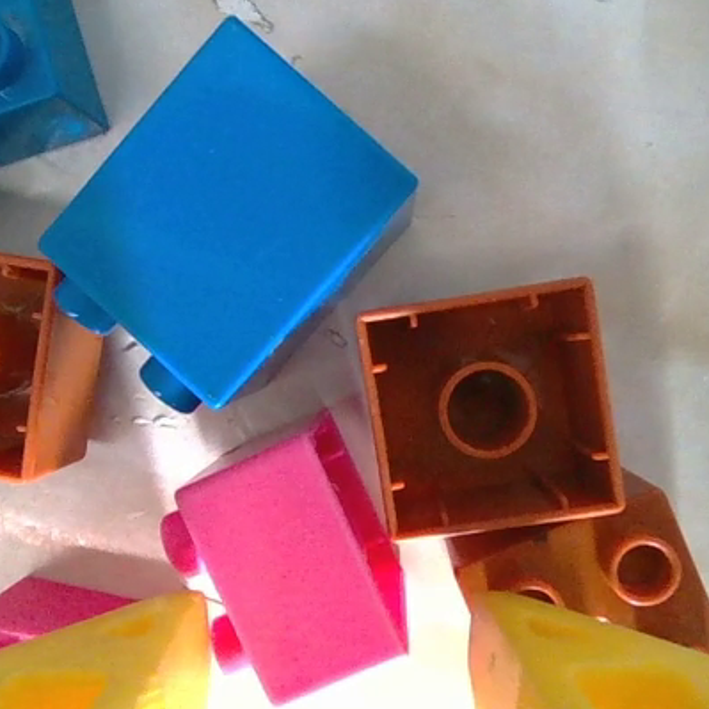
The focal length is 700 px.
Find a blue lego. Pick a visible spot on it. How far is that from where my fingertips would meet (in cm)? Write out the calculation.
Where the fingertips would meet: at (340, 627), depth: about 9.3 cm
Blue lego: at (247, 199), depth: about 8.6 cm
Ahead = object depth - fingertip depth = 8.6 - 9.3 = -0.7 cm
Right of the fingertips: about -1.1 cm
Down from the fingertips: about -5.5 cm
Total distance = sqrt(ahead^2 + right^2 + down^2) = sqrt((-0.7)^2 + (-1.1)^2 + (-5.5)^2) = 5.7 cm
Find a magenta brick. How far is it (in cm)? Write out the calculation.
Location: (286, 533)
Edges: (239, 462), (342, 677)
Span in pixels = sqrt((342 - 239)^2 + (677 - 462)^2) = 238 px
Physical span: about 3.0 cm
Depth = focal length * physical span / span in pixels = 700 * 3.0 / 238 = 8.8 cm
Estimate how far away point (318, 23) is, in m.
0.116
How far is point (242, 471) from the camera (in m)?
0.088
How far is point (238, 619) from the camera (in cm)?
8.9
